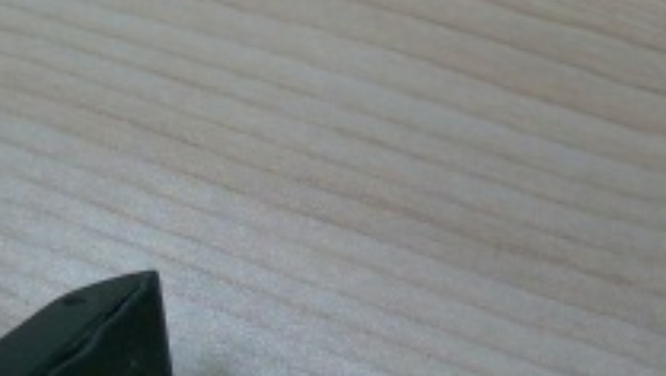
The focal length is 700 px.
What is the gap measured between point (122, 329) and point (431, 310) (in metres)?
0.043

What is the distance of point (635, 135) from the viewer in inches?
4.36

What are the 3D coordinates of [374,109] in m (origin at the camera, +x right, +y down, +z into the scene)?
(0.008, -0.013, 0.121)

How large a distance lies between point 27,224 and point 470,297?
71 millimetres

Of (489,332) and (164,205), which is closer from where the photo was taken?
(489,332)

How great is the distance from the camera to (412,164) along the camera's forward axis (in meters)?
0.114

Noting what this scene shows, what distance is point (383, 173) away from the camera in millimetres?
114

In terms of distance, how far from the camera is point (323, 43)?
5.16 inches

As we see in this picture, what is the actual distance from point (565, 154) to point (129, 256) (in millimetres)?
71

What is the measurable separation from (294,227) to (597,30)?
66 mm

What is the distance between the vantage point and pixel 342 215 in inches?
4.37

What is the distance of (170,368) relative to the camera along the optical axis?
3.70 inches

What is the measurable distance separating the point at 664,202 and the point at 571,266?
0.063 feet

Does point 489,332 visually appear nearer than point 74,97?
Yes

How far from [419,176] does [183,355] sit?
0.148 feet

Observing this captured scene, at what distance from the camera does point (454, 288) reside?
0.101 m

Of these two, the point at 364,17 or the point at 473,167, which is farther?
the point at 364,17

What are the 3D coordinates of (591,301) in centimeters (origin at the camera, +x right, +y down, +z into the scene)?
(3.8, 1.7, 9.7)

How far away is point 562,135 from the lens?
0.370 ft

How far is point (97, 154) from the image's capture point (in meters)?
0.124

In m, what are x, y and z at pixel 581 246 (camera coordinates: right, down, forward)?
(0.038, 0.009, 0.102)
